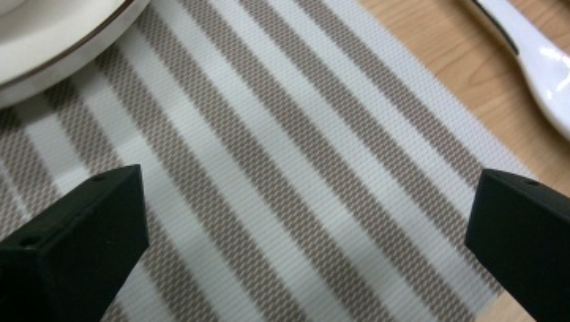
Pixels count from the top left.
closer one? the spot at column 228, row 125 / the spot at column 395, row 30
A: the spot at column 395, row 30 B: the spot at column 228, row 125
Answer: B
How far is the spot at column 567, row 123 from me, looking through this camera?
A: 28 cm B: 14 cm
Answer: B
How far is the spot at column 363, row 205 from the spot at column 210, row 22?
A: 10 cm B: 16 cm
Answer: A
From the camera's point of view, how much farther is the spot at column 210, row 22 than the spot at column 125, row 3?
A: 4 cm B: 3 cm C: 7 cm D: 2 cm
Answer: A
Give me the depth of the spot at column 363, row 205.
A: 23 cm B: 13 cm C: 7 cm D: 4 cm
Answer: B
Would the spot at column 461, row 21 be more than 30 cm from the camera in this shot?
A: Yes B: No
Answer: B
